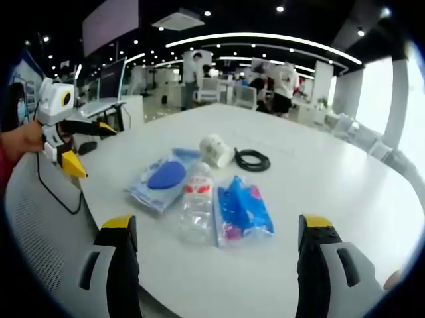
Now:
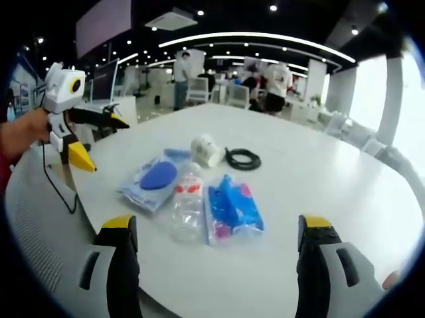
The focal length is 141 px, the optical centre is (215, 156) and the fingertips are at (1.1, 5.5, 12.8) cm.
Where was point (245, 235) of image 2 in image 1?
[255, 237]
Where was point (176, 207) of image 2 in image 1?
[186, 207]
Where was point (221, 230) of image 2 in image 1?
[231, 232]
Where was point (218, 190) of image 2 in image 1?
[227, 191]
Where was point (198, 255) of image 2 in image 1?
[206, 257]
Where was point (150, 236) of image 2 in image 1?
[157, 237]
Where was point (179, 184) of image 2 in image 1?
[188, 184]
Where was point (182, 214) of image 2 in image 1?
[191, 215]
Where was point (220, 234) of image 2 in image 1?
[229, 236]
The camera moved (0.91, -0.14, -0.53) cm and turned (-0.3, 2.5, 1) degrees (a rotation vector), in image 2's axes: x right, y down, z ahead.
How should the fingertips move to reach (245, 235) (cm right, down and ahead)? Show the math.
Same point in image 1: (255, 237)
Lens distortion: too large to triangulate
Depth by eye ≈ 20.8 cm
Right of the camera ≈ 5.0 cm
Down from the camera ≈ 13.5 cm
Offset = (right, down, depth) - fingertips = (5.0, 13.5, 20.8) - (1.1, 5.5, 12.8) = (3.9, 8.0, 8.0) cm
Between the fingers? no
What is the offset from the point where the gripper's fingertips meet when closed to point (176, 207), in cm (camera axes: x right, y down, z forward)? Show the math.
Same point in image 1: (186, 207)
Lens distortion: small
With the camera's turn undone = (186, 207) rotated by (0.3, -2.5, -1) degrees = (180, 207)
Shift in x = 180 - 176 = 4 px, too small to triangulate
Depth by eye ≈ 22.9 cm
Right of the camera ≈ -6.8 cm
Down from the camera ≈ 8.9 cm
Offset = (right, down, depth) - fingertips = (-6.8, 8.9, 22.9) - (1.1, 5.5, 12.8) = (-7.9, 3.4, 10.1) cm
Between the fingers? no
